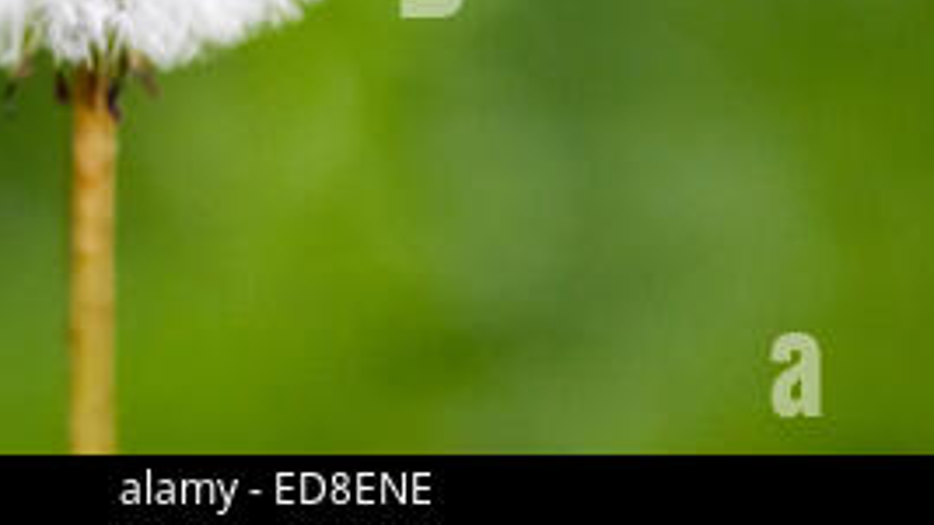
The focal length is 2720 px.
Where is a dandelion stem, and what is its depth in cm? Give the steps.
Location: (92, 267)
Opposite edges: (92, 71), (92, 453)
Span in the image = 453 - 71 = 382 px
Physical span ~ 3.3 cm
Depth = focal length * physical span / span in the image = 2720 * 3.3 / 382 = 23.5 cm
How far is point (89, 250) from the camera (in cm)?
23.3
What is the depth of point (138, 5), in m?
0.24
